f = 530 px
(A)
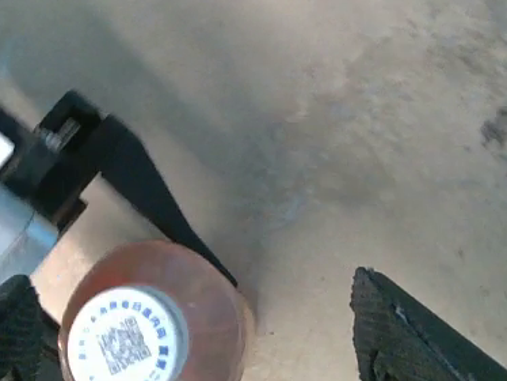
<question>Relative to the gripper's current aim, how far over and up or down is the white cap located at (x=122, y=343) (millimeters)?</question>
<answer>left: 19 mm and down: 41 mm</answer>
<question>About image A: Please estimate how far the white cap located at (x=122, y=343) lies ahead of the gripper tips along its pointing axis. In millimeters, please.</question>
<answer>25 mm</answer>
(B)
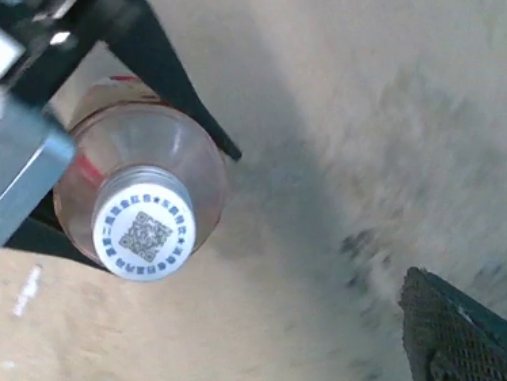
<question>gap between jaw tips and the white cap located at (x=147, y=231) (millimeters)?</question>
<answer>56 mm</answer>
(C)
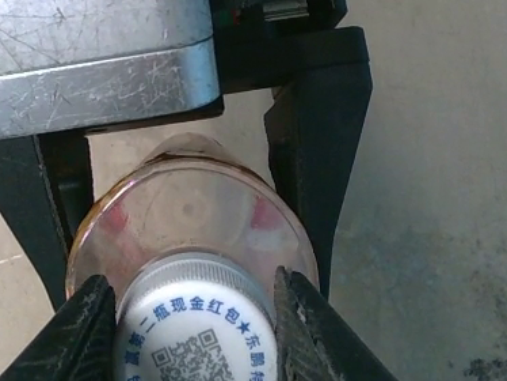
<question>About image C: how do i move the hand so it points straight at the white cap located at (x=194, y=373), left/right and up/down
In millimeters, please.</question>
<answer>left: 0 mm and down: 6 mm</answer>
